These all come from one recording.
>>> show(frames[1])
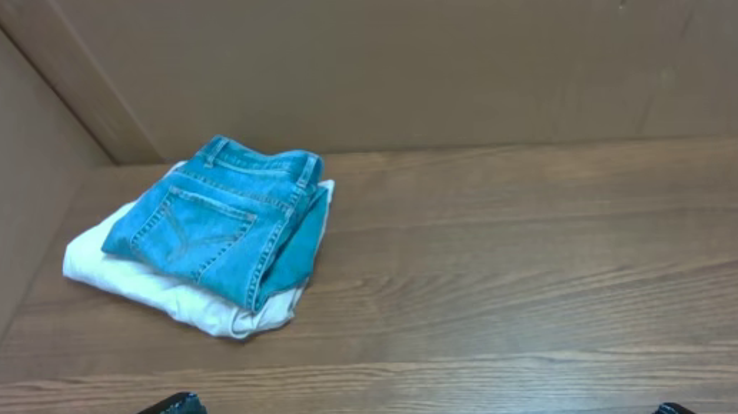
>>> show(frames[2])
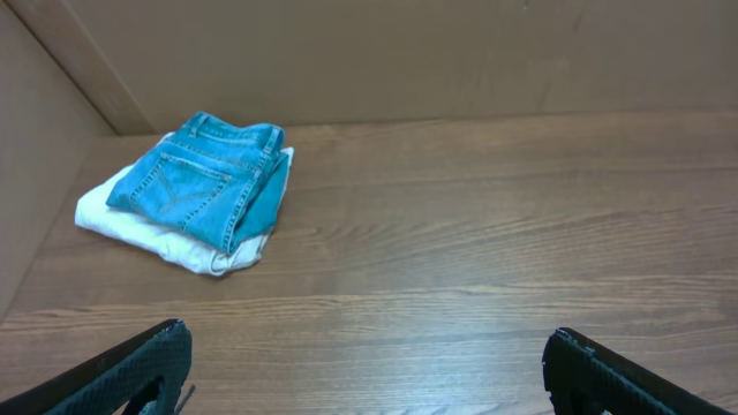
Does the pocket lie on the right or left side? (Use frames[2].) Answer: left
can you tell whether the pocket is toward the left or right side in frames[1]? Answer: left
